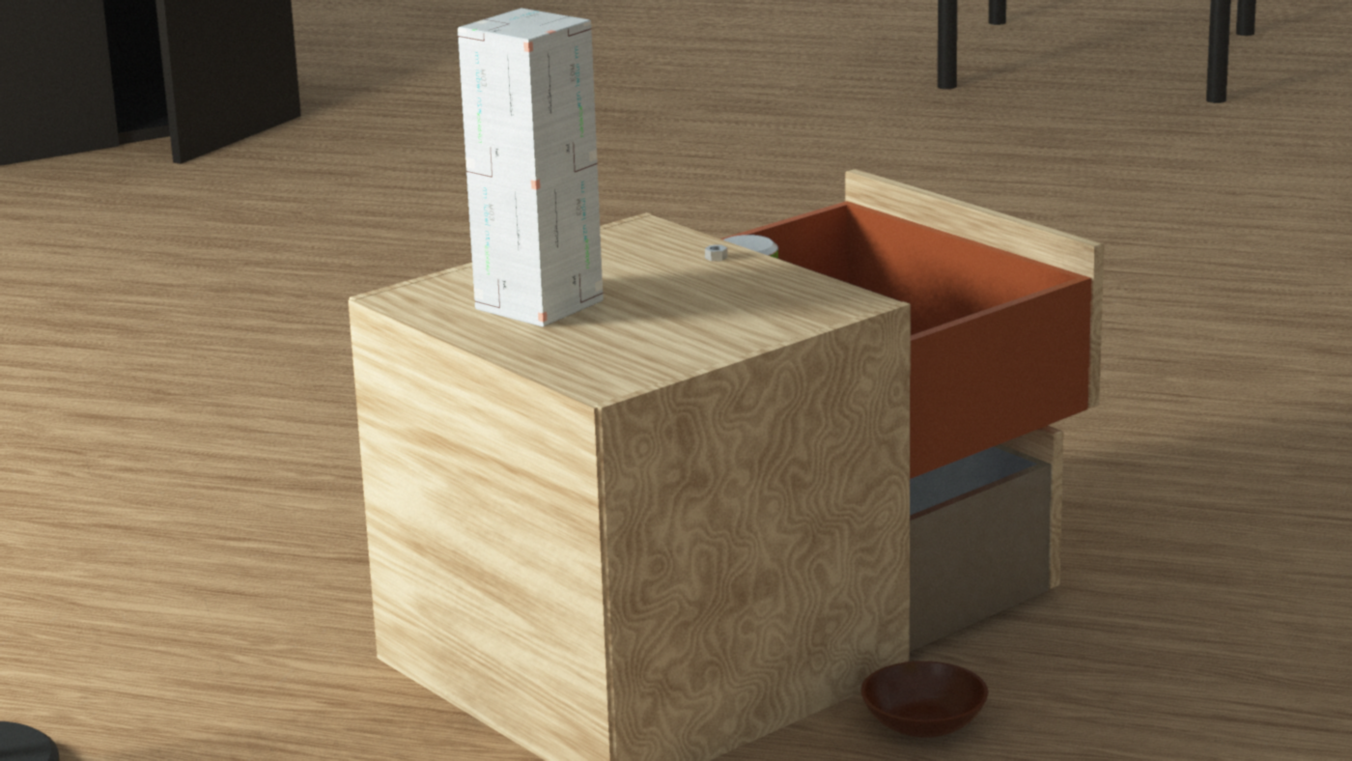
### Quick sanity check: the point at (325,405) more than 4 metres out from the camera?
nope

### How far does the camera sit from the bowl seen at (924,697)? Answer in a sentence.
Its depth is about 2.09 metres.

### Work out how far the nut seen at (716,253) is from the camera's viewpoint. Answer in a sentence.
It's 2.14 metres away.

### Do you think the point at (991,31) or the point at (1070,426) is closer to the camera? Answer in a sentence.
The point at (1070,426) is nearer the lens.

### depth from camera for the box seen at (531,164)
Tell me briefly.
1.96 metres, roughly.

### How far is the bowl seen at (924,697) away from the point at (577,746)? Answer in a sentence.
They're about 0.29 metres apart.

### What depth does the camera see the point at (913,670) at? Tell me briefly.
Around 2.10 metres.

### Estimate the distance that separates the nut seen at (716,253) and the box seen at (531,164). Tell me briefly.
Just about 0.23 metres.

